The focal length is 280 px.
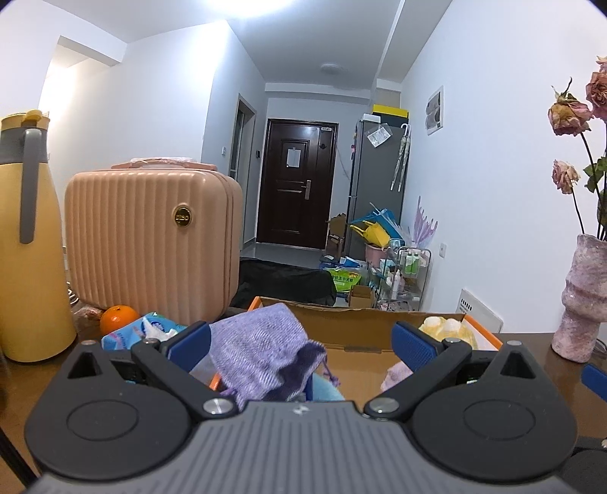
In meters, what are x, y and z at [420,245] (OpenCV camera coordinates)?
(0.934, -0.067, 2.108)

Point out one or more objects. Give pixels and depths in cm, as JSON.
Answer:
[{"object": "purple pouch", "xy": [262, 349], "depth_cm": 20.1}, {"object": "box", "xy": [352, 323], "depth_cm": 39.9}, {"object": "dark door", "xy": [296, 182], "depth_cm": 458.7}]

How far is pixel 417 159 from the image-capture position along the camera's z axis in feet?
7.779

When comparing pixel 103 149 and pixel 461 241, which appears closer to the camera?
pixel 461 241

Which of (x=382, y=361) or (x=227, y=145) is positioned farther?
(x=227, y=145)

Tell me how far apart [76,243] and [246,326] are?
36.2 cm

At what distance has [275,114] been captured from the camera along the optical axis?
4.332 m

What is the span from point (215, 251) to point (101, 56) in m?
3.496

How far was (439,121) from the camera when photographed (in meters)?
1.760

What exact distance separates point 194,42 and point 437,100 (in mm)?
2406

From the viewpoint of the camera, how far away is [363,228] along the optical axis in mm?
2755

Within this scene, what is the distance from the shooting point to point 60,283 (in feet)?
0.895

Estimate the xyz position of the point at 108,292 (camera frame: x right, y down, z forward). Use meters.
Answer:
(-0.310, 0.062, 0.375)

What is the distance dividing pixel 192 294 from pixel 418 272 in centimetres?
169.5

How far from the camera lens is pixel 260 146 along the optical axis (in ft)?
14.210

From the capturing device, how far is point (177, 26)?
82.72 inches

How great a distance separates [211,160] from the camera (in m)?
2.693

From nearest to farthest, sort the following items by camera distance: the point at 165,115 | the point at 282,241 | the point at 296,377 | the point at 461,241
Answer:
the point at 296,377, the point at 461,241, the point at 165,115, the point at 282,241
